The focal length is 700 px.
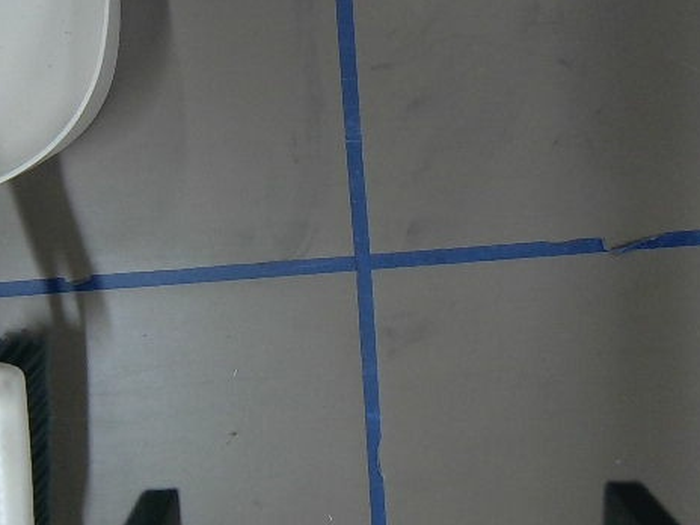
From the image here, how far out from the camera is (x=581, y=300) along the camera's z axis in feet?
1.480

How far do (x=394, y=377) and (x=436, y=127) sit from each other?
0.532 ft

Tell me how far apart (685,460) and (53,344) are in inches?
16.66

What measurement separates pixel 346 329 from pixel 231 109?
15.6cm

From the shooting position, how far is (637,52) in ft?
1.385

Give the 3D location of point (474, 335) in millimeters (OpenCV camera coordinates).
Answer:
(80, 47, 454)

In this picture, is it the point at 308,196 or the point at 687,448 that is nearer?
the point at 308,196

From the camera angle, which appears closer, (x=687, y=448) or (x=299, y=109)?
(x=299, y=109)

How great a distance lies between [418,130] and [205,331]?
0.606ft

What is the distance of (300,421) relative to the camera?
1.516ft

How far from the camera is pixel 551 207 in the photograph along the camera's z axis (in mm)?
439

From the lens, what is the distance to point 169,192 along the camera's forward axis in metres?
0.432

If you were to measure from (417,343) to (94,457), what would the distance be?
0.227m

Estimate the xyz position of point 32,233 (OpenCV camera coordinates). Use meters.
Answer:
(-0.199, -0.018, 0.435)

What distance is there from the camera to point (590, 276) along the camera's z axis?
0.448m

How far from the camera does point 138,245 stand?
438mm

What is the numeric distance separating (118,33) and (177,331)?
0.608ft

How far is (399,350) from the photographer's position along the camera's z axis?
45.5 centimetres

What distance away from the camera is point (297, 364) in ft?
1.492

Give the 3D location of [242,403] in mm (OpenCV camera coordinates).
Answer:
(-71, 92, 459)
